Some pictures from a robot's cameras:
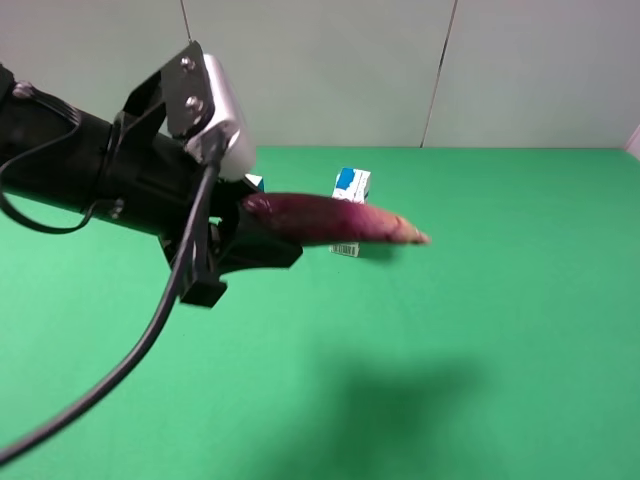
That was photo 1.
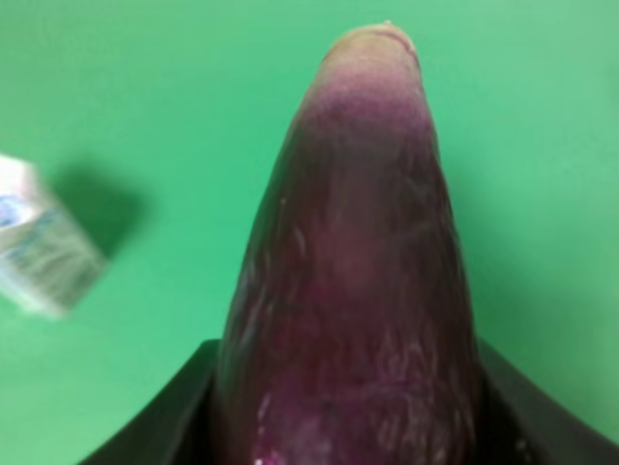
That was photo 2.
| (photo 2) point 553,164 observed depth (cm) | 36 |
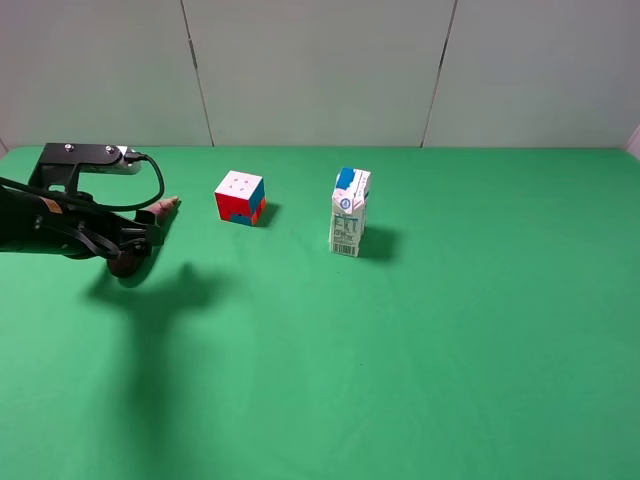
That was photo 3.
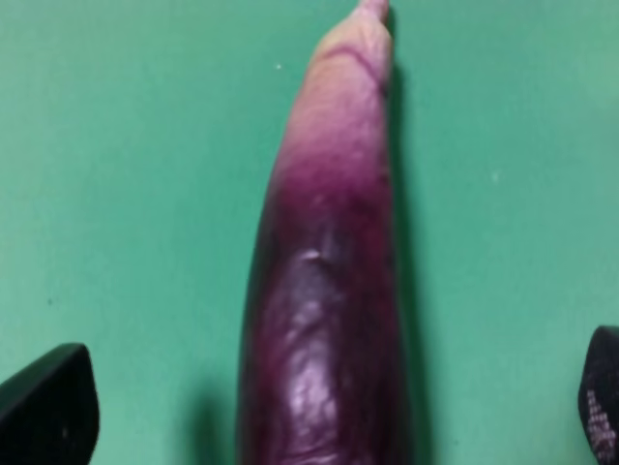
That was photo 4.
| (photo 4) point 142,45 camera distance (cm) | 19 |
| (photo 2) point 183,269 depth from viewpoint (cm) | 33 |
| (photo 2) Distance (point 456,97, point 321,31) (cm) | 10 |
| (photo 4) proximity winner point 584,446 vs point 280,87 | point 584,446 |
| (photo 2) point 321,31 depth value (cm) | 40 |
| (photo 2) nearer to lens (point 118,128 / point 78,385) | point 78,385 |
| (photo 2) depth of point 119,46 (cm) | 39 |
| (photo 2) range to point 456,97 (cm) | 38 |
